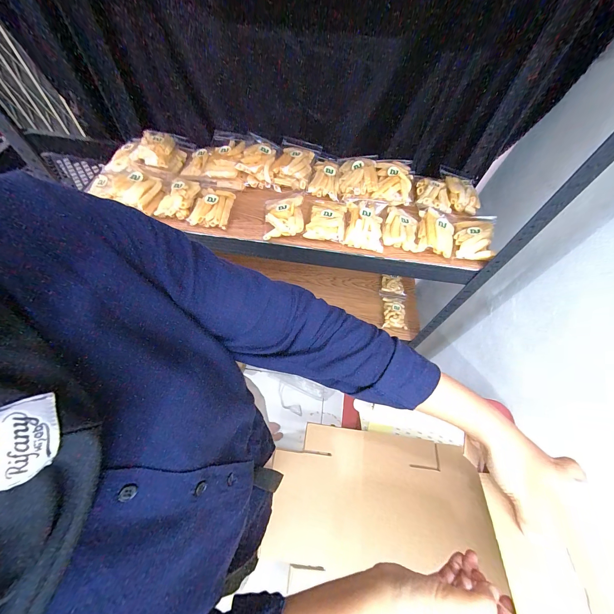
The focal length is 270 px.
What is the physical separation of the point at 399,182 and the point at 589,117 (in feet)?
1.248

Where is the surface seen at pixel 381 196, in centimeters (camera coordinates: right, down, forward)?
(17.0, -25.1, 60.4)

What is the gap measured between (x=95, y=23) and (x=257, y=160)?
0.409 m

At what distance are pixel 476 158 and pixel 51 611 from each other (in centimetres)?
92.9

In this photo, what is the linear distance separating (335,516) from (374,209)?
595 millimetres

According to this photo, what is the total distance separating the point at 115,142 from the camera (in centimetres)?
71.9

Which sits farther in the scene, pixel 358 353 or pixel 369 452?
pixel 369 452

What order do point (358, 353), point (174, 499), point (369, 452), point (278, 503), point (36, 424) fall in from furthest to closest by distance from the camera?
point (369, 452) > point (278, 503) > point (358, 353) > point (174, 499) > point (36, 424)

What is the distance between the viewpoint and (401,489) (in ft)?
1.613

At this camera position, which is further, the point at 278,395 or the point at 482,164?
the point at 278,395

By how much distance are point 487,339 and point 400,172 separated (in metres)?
0.492

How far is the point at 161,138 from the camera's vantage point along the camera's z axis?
2.067ft

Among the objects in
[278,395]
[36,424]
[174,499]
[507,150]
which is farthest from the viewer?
[278,395]

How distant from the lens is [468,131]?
23.86 inches

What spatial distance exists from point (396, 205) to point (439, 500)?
61.2 centimetres

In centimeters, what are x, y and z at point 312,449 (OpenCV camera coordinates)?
(1.1, 27.3, 51.1)

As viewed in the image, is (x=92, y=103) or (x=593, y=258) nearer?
(x=593, y=258)

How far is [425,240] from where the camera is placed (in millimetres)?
563

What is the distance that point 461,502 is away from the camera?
486 mm

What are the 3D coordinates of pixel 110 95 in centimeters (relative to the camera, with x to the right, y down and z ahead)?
(-47.5, -51.2, 64.4)

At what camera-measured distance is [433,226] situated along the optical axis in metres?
0.569

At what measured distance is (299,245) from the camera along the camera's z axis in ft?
1.864

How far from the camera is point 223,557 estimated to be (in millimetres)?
240
